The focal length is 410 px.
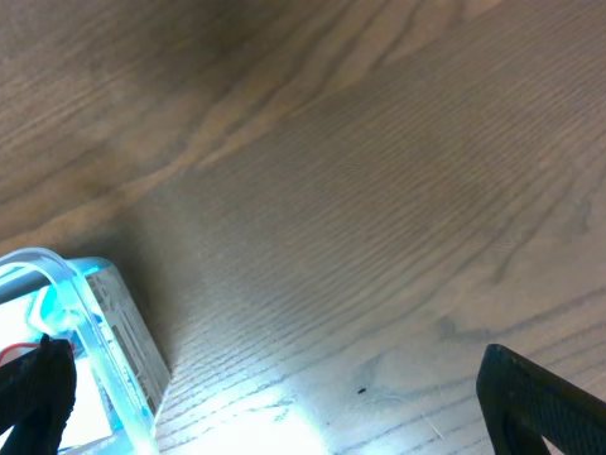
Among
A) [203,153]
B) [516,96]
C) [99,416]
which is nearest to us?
[99,416]

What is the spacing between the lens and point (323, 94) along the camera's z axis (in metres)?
0.295

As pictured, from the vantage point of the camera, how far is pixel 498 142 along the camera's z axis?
1.010ft

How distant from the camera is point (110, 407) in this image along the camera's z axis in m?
0.231

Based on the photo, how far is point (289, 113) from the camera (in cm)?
29.2

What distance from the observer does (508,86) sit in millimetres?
308

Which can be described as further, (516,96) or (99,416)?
(516,96)

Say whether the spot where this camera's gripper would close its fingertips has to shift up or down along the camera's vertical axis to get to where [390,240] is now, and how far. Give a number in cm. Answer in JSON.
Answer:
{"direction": "up", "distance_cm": 2.5}

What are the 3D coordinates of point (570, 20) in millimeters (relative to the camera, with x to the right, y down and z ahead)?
(196, -152, 312)

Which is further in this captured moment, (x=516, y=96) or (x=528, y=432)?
(x=516, y=96)

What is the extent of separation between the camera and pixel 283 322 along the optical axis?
0.967 feet

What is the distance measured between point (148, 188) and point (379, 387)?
22.0 centimetres

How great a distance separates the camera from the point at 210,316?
11.40 inches

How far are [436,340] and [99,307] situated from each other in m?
0.230

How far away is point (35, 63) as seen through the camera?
0.274m

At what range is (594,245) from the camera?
0.316 m

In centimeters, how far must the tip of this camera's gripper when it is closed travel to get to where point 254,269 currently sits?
19.9

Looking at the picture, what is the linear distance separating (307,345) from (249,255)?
3.04 inches

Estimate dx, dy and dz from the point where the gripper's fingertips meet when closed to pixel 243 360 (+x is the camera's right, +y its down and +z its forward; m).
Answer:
(-0.037, 0.061, 0.198)

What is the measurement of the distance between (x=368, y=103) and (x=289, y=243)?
0.379ft

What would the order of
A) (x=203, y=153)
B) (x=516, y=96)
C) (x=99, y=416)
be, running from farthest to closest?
(x=516, y=96)
(x=203, y=153)
(x=99, y=416)

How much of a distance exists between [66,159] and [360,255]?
0.722 feet

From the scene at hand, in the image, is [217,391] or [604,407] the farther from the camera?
[217,391]

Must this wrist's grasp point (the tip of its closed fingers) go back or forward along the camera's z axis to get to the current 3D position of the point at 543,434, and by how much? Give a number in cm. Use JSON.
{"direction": "back", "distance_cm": 1.8}

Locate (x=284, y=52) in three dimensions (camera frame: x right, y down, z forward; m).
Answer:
(-0.013, -0.125, 0.291)

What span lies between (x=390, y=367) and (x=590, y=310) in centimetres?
15.5

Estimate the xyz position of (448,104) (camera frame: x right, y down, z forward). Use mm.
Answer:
(105, -89, 304)
